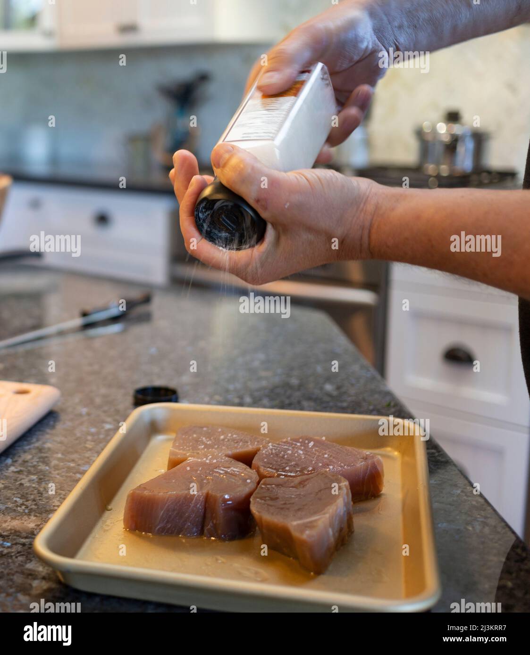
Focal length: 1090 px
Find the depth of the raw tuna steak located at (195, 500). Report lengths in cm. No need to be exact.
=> 71cm
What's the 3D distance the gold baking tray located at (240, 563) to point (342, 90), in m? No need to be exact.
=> 0.55m
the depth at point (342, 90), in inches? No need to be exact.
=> 42in
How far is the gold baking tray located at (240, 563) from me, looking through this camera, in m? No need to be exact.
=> 0.69m
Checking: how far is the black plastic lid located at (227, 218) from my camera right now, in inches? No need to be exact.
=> 30in
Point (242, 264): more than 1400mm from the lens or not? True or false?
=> False
